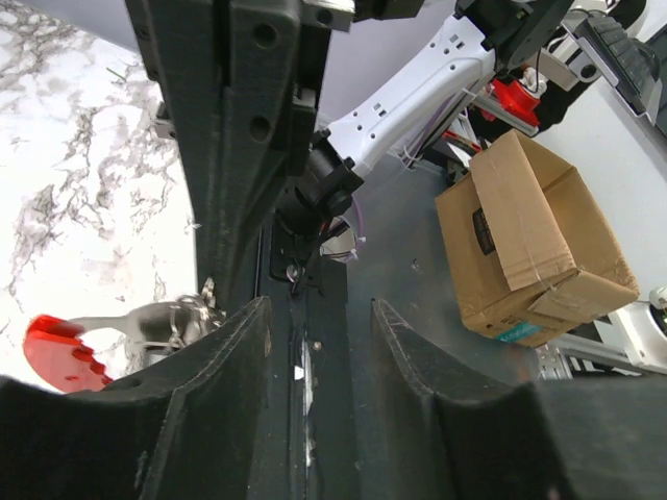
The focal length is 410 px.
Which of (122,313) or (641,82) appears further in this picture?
(641,82)

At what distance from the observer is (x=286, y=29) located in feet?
0.434

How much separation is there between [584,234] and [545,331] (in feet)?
0.603

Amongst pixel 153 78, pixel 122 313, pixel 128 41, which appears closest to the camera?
pixel 153 78

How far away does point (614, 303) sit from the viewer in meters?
0.573

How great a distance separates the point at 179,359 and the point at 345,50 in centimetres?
71.4

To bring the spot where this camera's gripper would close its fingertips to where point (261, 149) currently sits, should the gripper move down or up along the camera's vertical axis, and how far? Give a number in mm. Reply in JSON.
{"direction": "up", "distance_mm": 59}

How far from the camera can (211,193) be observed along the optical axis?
0.161m

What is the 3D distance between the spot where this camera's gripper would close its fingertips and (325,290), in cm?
40.4

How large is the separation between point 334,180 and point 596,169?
2.368 m

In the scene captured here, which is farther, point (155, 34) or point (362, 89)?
point (362, 89)

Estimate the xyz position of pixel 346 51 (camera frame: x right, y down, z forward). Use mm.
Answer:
(18, -349, 697)

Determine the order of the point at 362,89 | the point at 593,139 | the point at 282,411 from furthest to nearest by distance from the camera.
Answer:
1. the point at 593,139
2. the point at 362,89
3. the point at 282,411

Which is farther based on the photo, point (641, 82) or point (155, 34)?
point (641, 82)

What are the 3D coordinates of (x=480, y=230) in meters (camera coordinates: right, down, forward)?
(0.233, -0.039, 0.657)

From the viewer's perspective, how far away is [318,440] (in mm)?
434

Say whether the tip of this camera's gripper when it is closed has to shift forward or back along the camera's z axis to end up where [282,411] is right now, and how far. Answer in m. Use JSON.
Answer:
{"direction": "forward", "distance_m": 0.285}

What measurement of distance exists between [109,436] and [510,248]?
59.0cm

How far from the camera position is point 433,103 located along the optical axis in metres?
0.448

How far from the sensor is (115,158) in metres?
0.500

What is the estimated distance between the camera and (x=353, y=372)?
504 mm

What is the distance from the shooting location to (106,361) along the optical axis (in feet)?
1.228

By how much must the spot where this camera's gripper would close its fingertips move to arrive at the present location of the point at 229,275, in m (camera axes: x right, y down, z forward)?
(-0.039, -0.010, 0.024)

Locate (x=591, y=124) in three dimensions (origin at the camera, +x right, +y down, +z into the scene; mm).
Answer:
(1506, -771, 2384)

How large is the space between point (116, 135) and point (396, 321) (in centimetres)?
53.0

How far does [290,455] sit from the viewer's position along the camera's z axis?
1.352 ft

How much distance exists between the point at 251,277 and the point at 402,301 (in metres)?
0.235
